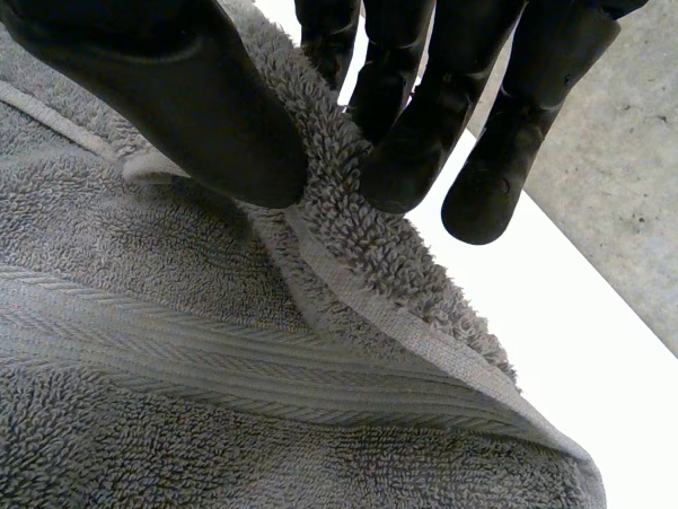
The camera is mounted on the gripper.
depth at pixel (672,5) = 484 millimeters
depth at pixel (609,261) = 556 millimeters
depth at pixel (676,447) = 426 millimeters
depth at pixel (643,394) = 452 millimeters
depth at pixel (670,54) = 490 millimeters
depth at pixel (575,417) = 395 millimeters
